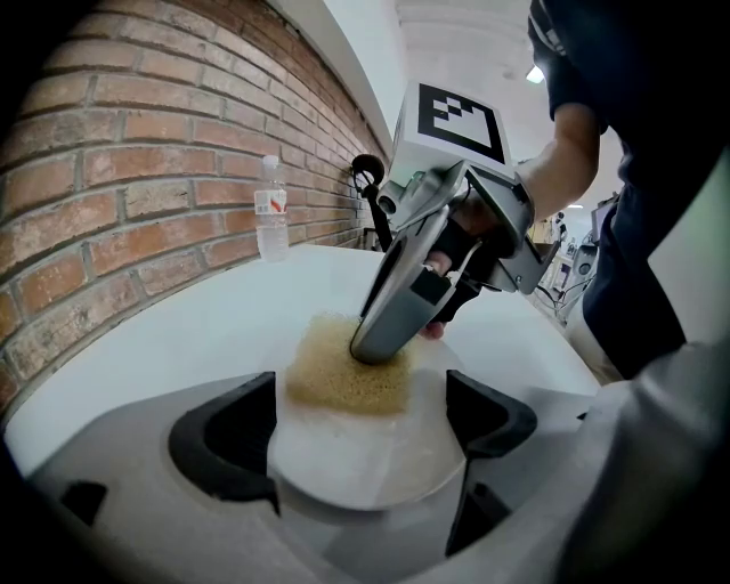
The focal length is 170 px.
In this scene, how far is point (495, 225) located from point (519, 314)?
0.20 meters

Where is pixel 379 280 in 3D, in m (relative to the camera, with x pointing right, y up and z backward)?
(0.012, 0.010, -0.148)

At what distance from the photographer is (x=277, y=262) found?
0.36 m

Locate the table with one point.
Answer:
(171, 332)

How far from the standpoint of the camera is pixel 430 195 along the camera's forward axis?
10.6cm

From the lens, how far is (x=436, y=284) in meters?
0.10

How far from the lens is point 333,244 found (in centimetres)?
78.9

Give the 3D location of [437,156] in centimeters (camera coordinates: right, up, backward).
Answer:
(4.5, 8.4, -8.7)

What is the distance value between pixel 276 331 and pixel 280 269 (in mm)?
198

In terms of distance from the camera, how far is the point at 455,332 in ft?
0.58

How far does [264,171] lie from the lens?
0.29 metres

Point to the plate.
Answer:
(366, 468)

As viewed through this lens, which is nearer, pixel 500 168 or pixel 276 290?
pixel 500 168

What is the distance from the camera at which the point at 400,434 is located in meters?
0.09

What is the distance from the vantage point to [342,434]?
3.35 inches

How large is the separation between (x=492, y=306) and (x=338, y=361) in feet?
0.80

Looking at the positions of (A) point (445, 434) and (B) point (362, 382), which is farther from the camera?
(B) point (362, 382)

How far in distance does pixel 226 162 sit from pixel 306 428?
43.7 cm

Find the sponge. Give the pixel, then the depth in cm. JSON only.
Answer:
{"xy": [337, 366], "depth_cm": 12.6}
